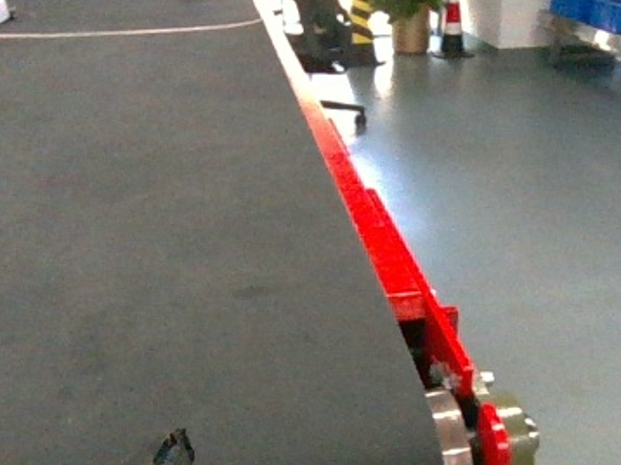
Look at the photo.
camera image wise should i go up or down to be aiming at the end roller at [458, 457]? Down
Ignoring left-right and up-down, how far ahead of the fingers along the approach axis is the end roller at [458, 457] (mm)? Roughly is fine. 254 millimeters
